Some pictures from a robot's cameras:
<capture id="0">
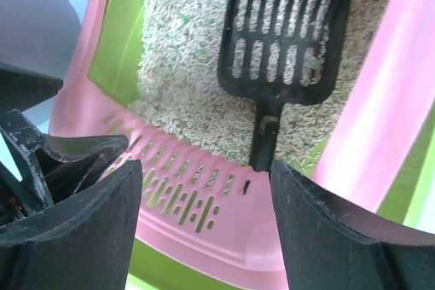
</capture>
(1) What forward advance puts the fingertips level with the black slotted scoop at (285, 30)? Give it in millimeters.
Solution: The black slotted scoop at (285, 30) is 175 millimeters ahead.
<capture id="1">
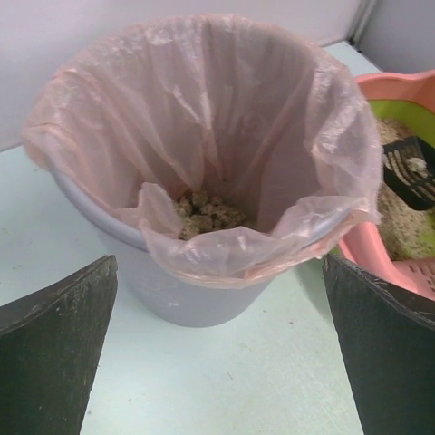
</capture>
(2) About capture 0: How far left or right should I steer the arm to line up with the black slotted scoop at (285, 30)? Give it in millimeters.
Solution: Just about 70 millimeters right.
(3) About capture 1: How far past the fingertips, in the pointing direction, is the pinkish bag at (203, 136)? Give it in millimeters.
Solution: Around 239 millimeters to go.
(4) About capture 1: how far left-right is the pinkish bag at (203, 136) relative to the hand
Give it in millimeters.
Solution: I'd say 20 millimeters left.
